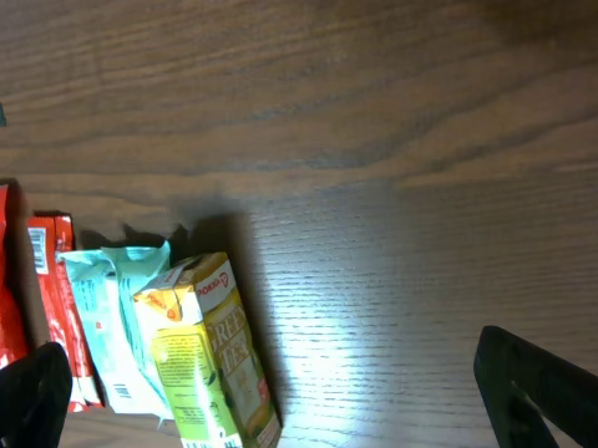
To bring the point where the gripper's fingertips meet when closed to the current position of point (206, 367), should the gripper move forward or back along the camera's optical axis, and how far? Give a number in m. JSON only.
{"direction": "forward", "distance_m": 0.115}

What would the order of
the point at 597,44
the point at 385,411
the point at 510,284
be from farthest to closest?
the point at 385,411 > the point at 510,284 > the point at 597,44

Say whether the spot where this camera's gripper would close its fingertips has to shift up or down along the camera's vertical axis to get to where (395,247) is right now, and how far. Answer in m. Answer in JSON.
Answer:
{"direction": "up", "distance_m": 0.022}

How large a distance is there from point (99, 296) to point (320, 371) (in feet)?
0.49

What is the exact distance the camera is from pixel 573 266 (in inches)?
8.66

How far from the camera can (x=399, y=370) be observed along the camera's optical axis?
0.25m

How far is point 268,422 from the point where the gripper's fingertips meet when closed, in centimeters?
18.3

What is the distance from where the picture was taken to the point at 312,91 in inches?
8.70

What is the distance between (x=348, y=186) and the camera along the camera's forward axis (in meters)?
0.23

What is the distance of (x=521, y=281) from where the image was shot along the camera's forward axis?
22.6 centimetres

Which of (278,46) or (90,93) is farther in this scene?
(90,93)

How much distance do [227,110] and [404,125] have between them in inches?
3.87

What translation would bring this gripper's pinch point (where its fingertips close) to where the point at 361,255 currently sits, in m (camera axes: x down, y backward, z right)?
(-0.016, -0.143, 0.045)

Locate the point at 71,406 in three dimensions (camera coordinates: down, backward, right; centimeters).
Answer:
(14.4, -30.2, -17.9)

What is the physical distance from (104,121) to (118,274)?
9.8 cm

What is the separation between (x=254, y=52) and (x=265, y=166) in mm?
63

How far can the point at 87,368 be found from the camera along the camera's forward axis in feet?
0.94

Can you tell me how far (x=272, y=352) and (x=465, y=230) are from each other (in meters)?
0.14

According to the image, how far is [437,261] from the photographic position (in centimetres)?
23.1

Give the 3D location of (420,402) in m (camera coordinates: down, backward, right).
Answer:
(0.109, -0.253, 0.073)

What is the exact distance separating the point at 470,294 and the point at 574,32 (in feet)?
0.44

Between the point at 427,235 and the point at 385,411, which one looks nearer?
the point at 427,235

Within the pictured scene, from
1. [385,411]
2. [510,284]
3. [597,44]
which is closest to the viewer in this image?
[597,44]

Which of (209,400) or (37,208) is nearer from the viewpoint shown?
(209,400)

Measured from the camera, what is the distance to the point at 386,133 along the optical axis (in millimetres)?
220

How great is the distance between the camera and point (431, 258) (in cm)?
23.1

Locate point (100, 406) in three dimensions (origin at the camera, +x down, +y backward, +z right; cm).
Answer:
(14.1, -29.7, -15.3)
